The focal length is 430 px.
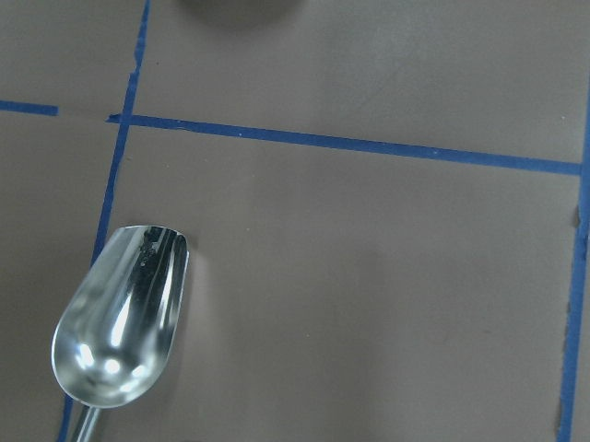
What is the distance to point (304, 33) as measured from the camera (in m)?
0.389

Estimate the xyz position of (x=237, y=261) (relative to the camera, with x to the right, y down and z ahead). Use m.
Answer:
(-0.052, 0.036, 0.374)

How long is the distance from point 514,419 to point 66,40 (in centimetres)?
52.8

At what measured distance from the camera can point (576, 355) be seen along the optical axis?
0.329 m

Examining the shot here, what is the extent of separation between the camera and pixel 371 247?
0.359 m

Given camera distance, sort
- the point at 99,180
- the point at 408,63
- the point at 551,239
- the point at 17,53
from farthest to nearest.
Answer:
the point at 17,53 → the point at 99,180 → the point at 408,63 → the point at 551,239

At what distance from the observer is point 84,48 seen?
419 millimetres

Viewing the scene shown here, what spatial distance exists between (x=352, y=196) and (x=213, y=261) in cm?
13.5

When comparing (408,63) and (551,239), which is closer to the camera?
(551,239)

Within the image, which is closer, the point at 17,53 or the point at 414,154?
the point at 414,154

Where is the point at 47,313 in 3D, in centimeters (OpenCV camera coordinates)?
(-23.1, 8.7, 39.5)

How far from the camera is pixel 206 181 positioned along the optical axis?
1.267ft

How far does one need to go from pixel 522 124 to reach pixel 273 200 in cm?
21.8

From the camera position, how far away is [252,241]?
0.374 meters

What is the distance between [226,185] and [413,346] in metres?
0.210

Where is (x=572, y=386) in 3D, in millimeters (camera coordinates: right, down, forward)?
(213, 129, 327)

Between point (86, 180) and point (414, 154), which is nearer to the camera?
point (414, 154)

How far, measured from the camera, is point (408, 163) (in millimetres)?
363

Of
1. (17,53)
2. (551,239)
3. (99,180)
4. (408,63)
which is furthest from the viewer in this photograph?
(17,53)

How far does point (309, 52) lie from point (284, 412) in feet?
1.034

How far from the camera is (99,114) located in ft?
1.341

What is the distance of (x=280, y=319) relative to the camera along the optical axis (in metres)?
0.363

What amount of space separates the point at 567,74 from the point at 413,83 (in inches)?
4.92
